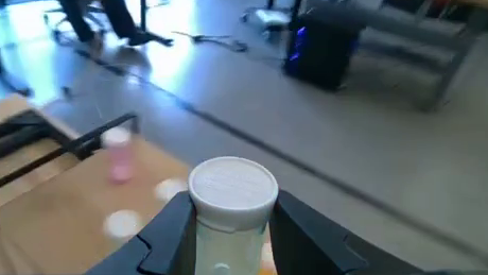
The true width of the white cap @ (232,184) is 2.5 centimetres.
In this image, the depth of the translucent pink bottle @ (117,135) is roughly 36.3 centimetres.
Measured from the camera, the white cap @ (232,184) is 10.1 centimetres away.
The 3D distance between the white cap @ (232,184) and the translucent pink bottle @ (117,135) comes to 28.1 centimetres.
